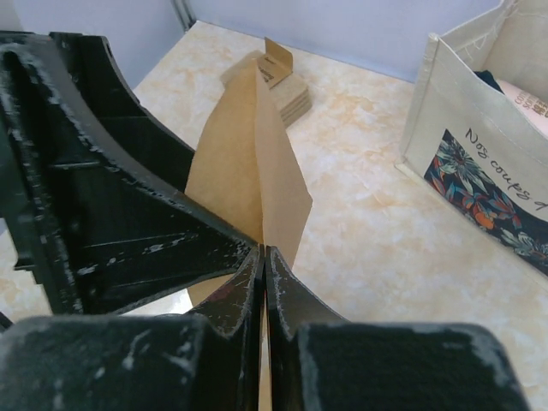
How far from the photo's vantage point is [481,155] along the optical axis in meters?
0.349

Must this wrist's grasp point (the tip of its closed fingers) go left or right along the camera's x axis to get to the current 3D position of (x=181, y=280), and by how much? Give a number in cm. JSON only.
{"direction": "left", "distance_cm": 3.7}

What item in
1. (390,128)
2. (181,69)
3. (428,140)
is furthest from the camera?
(181,69)

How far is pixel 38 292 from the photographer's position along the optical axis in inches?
21.43

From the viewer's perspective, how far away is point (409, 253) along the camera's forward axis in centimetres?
48.1

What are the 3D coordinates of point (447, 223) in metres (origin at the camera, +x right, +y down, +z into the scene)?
(0.256, 0.022, 0.492)

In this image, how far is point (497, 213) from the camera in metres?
0.389

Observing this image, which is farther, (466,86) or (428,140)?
(428,140)

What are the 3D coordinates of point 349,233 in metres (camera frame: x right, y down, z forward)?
(0.115, 0.038, 0.508)

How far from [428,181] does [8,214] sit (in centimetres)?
49.7

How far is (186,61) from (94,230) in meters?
0.705

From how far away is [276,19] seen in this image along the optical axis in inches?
26.85

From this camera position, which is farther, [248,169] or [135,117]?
[135,117]

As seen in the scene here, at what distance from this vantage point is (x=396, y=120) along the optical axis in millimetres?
584

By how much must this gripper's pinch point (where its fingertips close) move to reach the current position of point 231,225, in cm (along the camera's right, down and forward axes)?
(-1.6, -1.2, 0.6)

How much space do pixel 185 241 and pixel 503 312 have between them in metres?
0.459

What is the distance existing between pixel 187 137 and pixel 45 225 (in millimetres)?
550

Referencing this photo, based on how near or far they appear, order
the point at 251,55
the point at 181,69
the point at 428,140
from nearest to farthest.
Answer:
1. the point at 428,140
2. the point at 251,55
3. the point at 181,69

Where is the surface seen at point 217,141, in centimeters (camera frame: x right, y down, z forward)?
(-2.6, -3.0, 15.3)

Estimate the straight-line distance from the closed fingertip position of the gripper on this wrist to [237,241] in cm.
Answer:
1.4

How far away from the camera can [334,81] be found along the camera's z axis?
2.112 feet

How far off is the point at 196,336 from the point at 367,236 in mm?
493

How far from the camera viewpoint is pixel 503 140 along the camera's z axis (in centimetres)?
30.1

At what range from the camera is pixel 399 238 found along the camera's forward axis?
49.3cm

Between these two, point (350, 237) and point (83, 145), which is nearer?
point (83, 145)

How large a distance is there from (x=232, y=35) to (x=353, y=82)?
12.12 inches

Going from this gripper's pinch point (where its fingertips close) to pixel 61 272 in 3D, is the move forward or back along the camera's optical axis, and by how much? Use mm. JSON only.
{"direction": "back", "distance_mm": 30}
